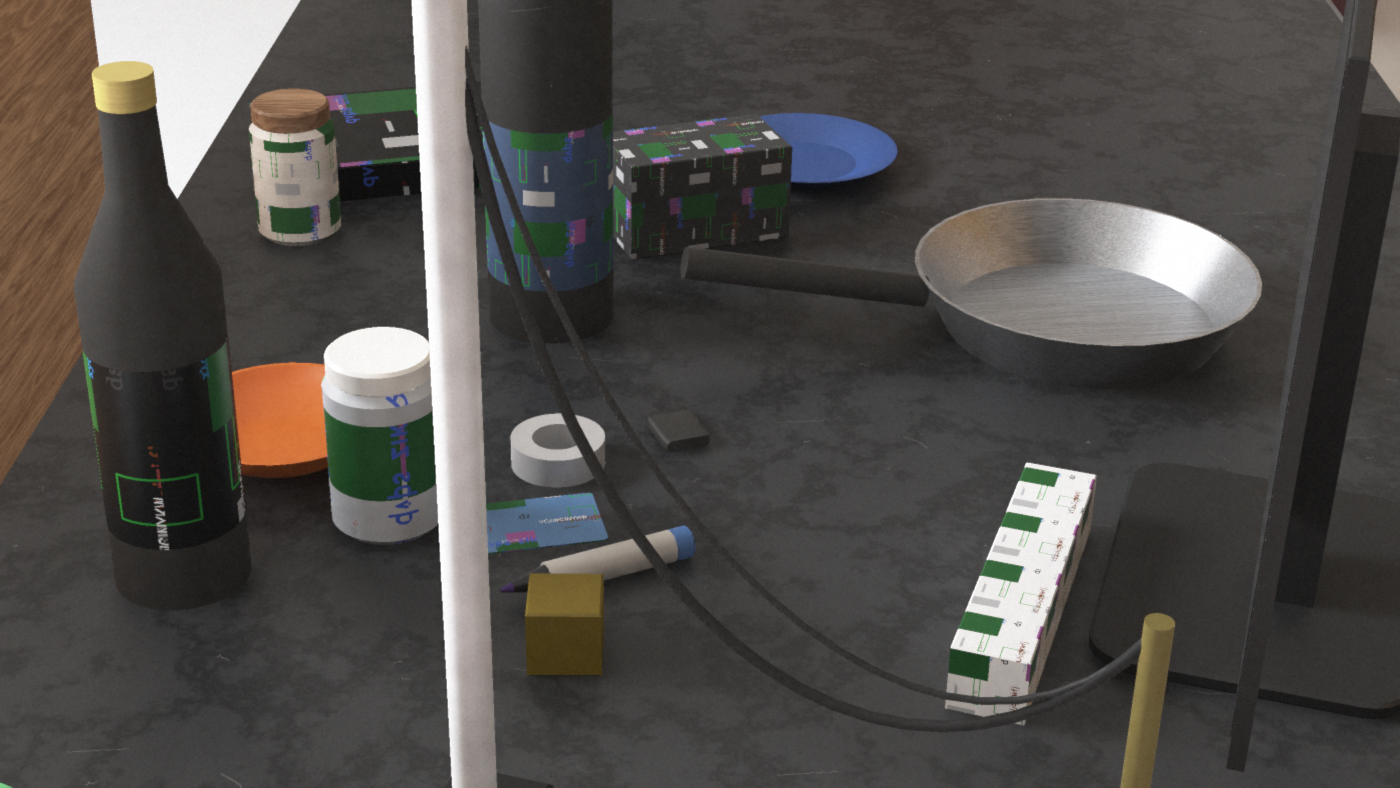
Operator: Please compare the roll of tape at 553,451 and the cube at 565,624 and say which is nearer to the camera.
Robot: The cube
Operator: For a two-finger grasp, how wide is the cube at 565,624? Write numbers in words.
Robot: Four centimetres
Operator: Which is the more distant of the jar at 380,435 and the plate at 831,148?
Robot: The plate
